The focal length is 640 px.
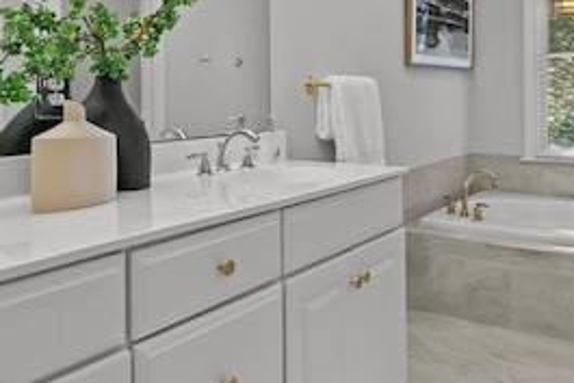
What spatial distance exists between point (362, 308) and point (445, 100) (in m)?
2.14

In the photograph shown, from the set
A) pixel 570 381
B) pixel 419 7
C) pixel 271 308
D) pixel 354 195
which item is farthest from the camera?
pixel 419 7

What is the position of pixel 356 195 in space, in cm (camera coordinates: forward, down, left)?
(177, 0, -19)

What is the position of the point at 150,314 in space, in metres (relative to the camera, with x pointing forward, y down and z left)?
(1.16, 0.21, 0.24)

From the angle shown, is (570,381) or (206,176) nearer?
(206,176)

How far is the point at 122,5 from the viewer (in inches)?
68.5

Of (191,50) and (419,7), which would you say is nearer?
(191,50)

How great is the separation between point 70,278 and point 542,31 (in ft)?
11.6

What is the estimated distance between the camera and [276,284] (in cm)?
148

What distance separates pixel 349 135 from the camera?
2477 millimetres

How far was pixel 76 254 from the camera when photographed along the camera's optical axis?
1002mm

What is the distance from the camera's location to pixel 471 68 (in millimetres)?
3899

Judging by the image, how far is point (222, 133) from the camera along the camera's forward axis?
83.1 inches

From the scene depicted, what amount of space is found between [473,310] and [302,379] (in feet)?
5.53

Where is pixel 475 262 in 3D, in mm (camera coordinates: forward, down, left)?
(3022, 312, -868)

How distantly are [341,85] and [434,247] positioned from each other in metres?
1.07

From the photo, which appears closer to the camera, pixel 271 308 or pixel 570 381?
pixel 271 308

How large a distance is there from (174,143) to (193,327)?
0.80 m

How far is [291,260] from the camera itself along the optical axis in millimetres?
1518

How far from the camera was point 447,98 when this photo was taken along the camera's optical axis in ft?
12.0

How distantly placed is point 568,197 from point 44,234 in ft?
11.0

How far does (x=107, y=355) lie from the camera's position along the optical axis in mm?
1090

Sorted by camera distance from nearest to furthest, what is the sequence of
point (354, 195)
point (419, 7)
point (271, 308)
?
point (271, 308)
point (354, 195)
point (419, 7)
